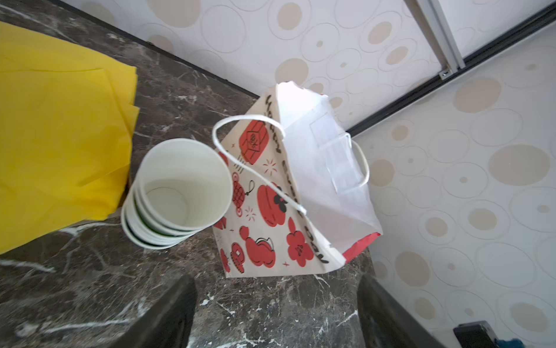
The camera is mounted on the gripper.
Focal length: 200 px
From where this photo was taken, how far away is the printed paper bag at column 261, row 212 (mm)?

~276 millimetres

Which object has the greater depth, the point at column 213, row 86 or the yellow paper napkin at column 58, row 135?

The point at column 213, row 86

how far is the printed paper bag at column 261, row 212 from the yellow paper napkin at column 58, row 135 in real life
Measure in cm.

~27.7 centimetres

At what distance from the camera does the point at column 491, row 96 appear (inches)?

~23.3 inches

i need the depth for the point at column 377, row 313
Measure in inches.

~3.1 inches

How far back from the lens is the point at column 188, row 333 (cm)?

~8.7 centimetres

